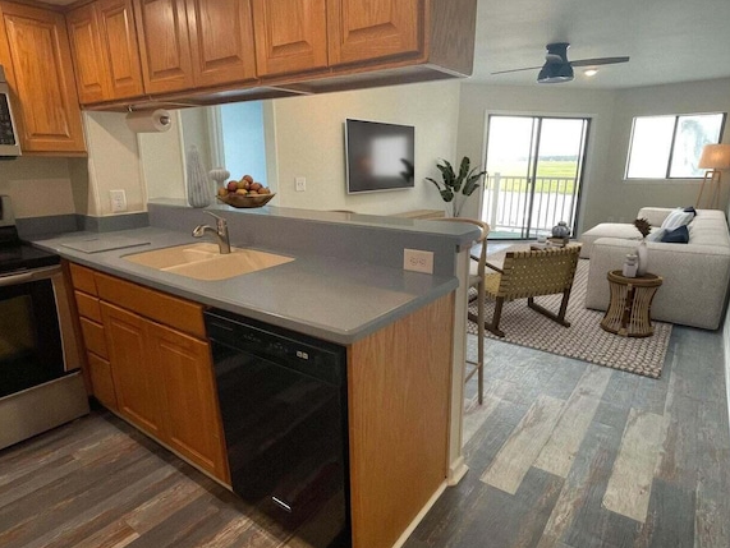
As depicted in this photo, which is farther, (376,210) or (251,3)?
(376,210)

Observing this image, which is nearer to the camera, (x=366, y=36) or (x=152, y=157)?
(x=366, y=36)

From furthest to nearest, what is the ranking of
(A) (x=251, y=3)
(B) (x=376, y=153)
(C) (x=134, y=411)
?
(B) (x=376, y=153)
(C) (x=134, y=411)
(A) (x=251, y=3)

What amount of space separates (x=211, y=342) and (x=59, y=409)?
51.1 inches

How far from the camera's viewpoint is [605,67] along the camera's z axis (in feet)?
17.4

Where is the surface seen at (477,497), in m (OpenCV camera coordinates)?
(0.46, 0.92, 1.79)

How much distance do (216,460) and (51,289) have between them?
120 cm

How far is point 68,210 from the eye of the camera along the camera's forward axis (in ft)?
8.90

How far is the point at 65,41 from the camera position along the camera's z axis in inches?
93.7

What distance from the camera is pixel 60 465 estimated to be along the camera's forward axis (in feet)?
6.50

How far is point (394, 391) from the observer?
4.52 ft

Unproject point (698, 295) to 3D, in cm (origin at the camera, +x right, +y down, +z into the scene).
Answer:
(265, 17, 349)

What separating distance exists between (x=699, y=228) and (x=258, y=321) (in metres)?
4.88

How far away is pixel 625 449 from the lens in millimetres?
2081

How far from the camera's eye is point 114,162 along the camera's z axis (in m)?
2.63

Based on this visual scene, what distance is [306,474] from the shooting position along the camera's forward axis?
1.39 meters

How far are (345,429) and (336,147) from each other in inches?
148

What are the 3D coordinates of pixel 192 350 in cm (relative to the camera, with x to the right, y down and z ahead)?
(-64, 28, 163)

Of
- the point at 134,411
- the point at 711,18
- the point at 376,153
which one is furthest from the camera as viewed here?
the point at 376,153

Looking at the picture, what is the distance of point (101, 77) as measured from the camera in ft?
7.46

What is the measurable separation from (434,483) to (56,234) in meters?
2.50

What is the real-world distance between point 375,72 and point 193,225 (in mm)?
1544

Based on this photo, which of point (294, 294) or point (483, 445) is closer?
point (294, 294)
